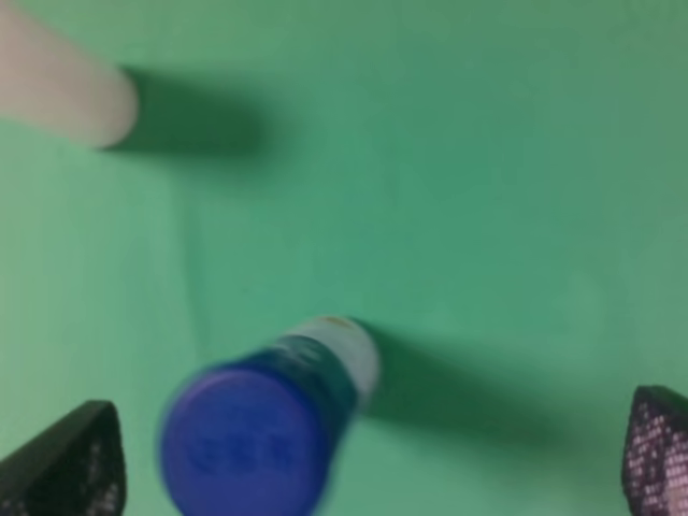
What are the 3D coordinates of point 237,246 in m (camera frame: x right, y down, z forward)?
(-0.059, -0.009, 0.363)

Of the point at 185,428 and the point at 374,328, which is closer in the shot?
the point at 185,428

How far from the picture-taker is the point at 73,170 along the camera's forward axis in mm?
381

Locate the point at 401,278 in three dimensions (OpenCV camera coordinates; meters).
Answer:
(0.032, 0.009, 0.347)

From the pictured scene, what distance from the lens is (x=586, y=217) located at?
333 mm

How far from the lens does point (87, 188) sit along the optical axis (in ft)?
1.243

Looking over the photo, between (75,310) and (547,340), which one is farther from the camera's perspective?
(75,310)

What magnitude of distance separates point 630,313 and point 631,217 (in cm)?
4.8

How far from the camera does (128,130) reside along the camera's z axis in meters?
0.374

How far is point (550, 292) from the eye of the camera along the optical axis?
334 millimetres

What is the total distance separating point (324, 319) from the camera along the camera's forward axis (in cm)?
33.1

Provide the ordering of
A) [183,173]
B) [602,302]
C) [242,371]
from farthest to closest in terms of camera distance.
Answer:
[183,173]
[602,302]
[242,371]

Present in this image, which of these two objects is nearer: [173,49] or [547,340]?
[547,340]

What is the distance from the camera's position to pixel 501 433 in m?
0.335

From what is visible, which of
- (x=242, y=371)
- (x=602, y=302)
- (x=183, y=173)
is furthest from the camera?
(x=183, y=173)

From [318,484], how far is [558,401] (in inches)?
7.70

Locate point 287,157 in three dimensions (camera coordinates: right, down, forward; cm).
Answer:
(-3.0, -5.8, 36.0)

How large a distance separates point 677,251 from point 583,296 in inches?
1.97

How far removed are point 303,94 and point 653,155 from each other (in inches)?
7.28

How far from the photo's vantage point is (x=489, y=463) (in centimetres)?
33.5

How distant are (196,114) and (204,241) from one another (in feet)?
0.238

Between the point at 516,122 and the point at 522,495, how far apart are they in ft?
0.629

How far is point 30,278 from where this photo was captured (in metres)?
0.383
